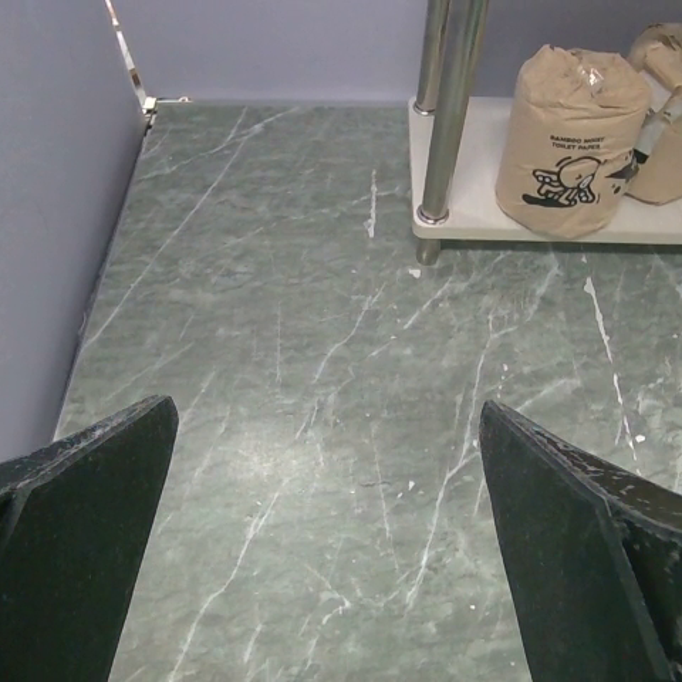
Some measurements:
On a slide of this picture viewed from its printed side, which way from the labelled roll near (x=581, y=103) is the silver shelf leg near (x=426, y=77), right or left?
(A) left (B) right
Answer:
A
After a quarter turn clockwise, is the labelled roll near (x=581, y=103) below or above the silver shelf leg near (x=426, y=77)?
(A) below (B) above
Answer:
A
